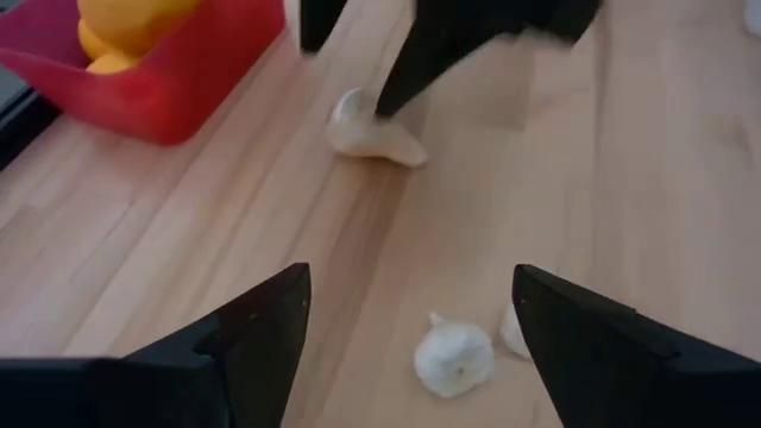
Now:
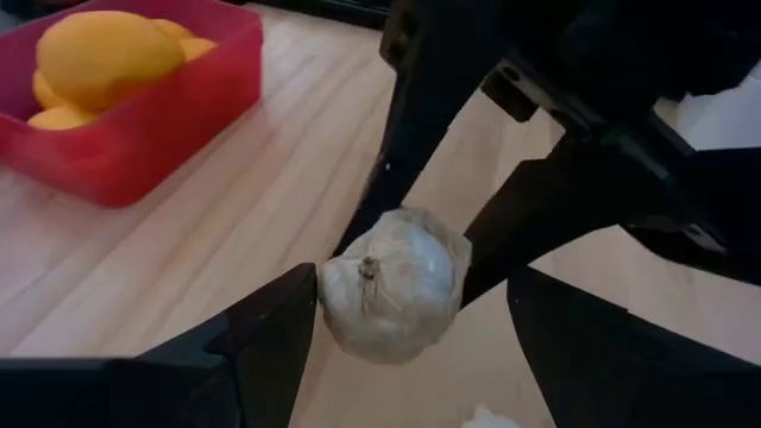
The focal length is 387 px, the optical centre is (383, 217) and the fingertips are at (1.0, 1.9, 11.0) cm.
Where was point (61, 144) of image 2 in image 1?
[117, 87]
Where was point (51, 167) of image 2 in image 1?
[112, 112]
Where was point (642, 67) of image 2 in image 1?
out of view
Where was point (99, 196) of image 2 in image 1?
[156, 136]
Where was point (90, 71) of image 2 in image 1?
[127, 12]
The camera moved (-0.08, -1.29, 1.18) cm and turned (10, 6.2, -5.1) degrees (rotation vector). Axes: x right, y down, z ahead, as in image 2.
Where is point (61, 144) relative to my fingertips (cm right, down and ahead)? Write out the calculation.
Match in image 1: (117, 87)
Lens distortion: small, but the point shifts too little to triangulate reliably
Depth by eye ≈ 20.5 cm
Right of the camera ≈ -17.3 cm
Down from the camera ≈ -3.9 cm
Offset = (right, down, depth) - fingertips = (-17.3, -3.9, 20.5) - (1.0, 1.9, 11.0) = (-18.3, -5.8, 9.5) cm
Between the fingers? no
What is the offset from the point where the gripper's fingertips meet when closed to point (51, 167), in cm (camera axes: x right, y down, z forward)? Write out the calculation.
Match in image 1: (112, 112)
Lens distortion: small, but the point shifts too little to triangulate reliably
Depth by eye ≈ 22.8 cm
Right of the camera ≈ -19.9 cm
Down from the camera ≈ -3.0 cm
Offset = (right, down, depth) - fingertips = (-19.9, -3.0, 22.8) - (1.0, 1.9, 11.0) = (-20.9, -4.9, 11.8) cm
Between the fingers? no
